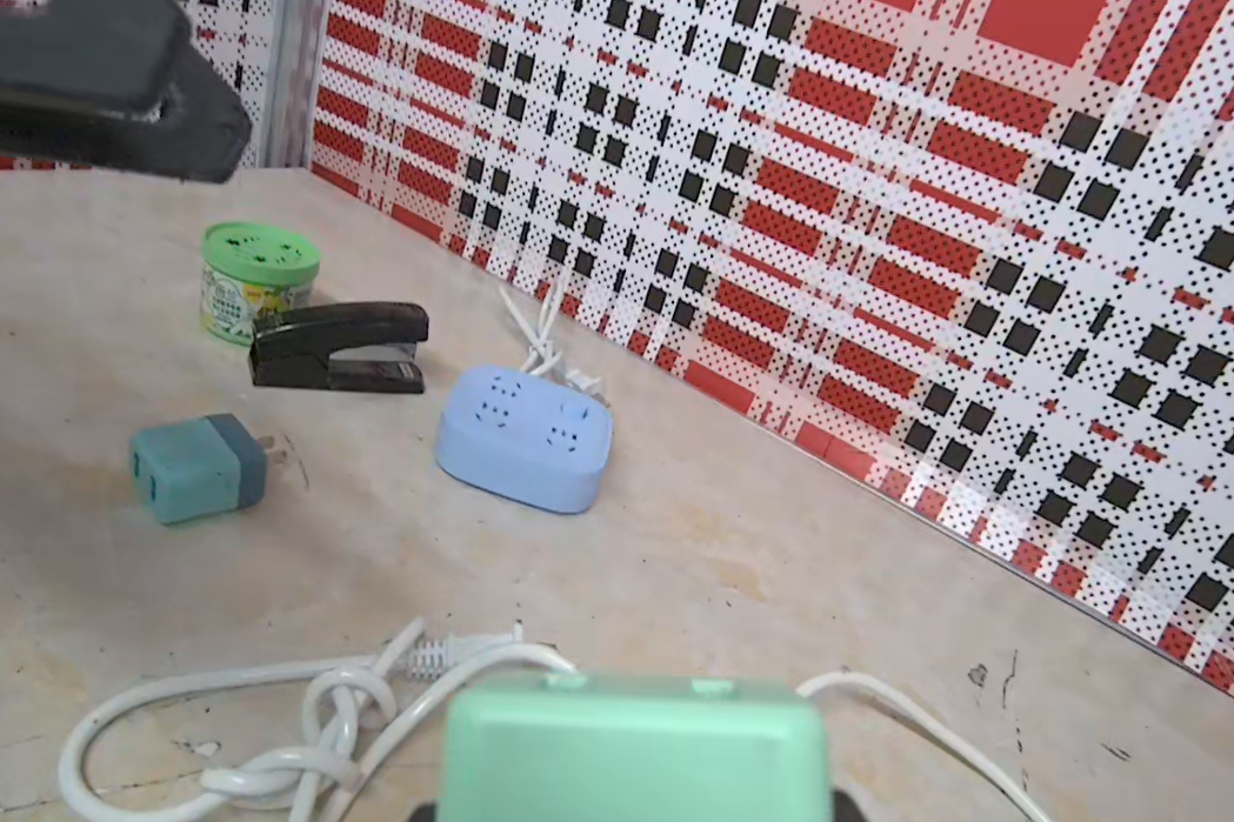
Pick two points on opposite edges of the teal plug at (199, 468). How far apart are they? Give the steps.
Physical size ~ 4.2 cm
Edge pixels: (189, 421), (209, 513)
Size in pixels = sqrt((209 - 189)**2 + (513 - 421)**2) = 94 px
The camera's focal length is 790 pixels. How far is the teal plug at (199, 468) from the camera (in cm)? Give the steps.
Depth = focal length * physical size / size in pixels = 790 * 4.2 / 94 = 35.3 cm
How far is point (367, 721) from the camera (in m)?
0.293
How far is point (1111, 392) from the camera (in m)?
0.574
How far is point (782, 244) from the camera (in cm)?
66.3
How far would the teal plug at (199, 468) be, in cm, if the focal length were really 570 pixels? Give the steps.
Depth = focal length * physical size / size in pixels = 570 * 4.2 / 94 = 25.5 cm
